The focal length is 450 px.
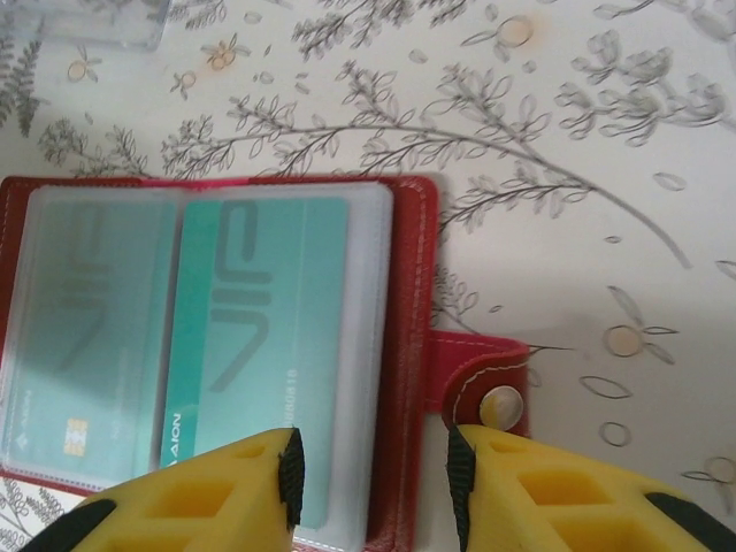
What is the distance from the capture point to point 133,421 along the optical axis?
0.134m

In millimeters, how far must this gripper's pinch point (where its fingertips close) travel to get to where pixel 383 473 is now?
29

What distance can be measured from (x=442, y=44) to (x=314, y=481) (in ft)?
0.421

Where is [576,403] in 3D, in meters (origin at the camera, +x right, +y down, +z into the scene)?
(0.051, 0.032, 0.112)

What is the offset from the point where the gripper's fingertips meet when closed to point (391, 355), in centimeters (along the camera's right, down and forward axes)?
(0.4, -1.4, 2.7)

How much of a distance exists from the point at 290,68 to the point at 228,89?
0.023 metres

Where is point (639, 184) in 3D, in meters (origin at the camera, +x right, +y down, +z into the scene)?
(0.068, -0.023, 0.113)

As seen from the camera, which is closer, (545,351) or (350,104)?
(545,351)

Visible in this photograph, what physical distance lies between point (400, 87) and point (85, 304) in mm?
121

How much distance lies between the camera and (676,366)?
107 millimetres

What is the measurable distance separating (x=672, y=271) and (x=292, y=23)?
0.441 ft

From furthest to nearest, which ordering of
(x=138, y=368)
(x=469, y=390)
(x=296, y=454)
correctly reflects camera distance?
(x=138, y=368) → (x=469, y=390) → (x=296, y=454)

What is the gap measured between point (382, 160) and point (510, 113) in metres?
0.038

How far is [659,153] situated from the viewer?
11.3cm

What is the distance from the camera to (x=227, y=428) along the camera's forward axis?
4.95 inches

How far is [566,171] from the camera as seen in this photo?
11.8 cm

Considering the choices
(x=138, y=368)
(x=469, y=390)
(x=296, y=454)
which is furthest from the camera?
(x=138, y=368)

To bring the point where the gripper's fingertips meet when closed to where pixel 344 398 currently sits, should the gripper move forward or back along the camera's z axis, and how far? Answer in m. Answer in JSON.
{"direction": "forward", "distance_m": 0.025}

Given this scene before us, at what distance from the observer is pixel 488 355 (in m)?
0.115

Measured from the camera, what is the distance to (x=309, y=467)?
11.8 centimetres

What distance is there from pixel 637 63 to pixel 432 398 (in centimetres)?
10.3

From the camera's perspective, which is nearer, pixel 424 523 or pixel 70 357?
pixel 424 523

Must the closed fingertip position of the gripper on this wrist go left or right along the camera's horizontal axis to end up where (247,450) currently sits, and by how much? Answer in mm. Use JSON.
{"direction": "left", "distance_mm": 23}

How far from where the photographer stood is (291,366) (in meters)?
0.122

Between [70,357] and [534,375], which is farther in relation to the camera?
[70,357]

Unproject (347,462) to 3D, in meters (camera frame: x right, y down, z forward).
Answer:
(-0.006, 0.049, 0.116)

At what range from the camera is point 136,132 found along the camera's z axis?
0.521 ft
